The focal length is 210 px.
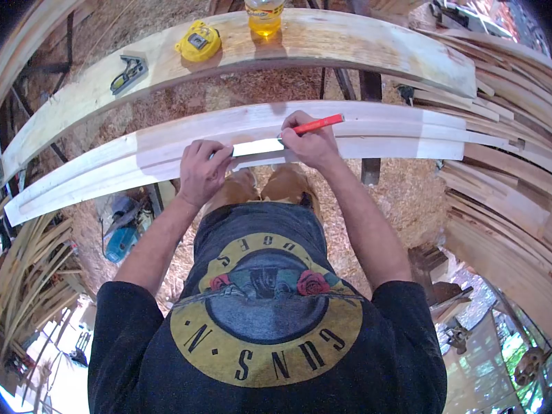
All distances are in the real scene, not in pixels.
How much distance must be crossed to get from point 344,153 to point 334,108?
10.8 cm

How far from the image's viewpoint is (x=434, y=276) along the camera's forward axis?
1.388 meters

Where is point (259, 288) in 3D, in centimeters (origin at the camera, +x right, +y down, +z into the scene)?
(-2.1, 10.1, 25.0)

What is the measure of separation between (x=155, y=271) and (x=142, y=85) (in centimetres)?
37.2

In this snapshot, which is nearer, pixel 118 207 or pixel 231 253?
pixel 231 253

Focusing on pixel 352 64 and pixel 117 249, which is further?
pixel 117 249

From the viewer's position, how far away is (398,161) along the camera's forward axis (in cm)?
126.6

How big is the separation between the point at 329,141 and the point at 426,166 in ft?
4.505

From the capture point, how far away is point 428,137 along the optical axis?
1.401 feet

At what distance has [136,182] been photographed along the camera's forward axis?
17.63 inches

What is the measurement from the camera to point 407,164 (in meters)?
1.273

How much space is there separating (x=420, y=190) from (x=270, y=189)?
1.261 metres

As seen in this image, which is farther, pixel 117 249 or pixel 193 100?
pixel 193 100

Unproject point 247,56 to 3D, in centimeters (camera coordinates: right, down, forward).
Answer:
(-5.3, -28.3, 32.3)

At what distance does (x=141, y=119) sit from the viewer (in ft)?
3.498

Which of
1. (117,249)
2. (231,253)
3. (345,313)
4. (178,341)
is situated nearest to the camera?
(178,341)

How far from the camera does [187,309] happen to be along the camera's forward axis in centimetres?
19.9

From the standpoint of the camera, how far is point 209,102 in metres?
1.070

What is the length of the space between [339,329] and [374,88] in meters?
0.511

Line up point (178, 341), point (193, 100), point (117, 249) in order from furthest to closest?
point (193, 100)
point (117, 249)
point (178, 341)

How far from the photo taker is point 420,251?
1485mm

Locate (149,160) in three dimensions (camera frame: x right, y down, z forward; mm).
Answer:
(-293, -112, 424)

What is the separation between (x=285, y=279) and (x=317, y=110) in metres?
0.338
